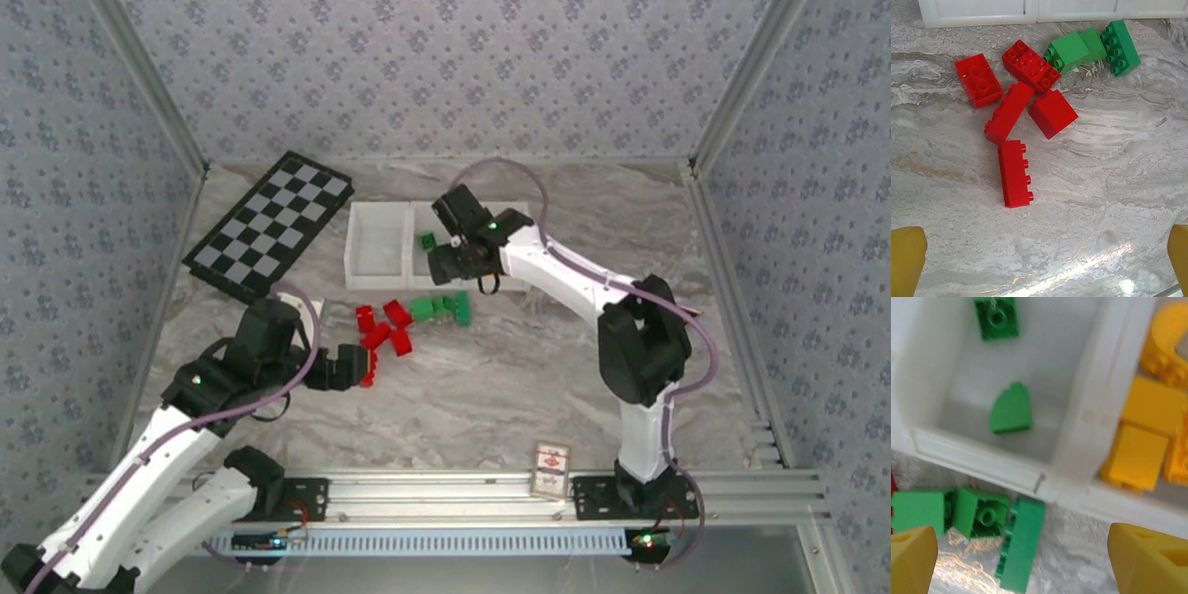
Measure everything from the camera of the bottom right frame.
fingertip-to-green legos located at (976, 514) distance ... 9.7 centimetres
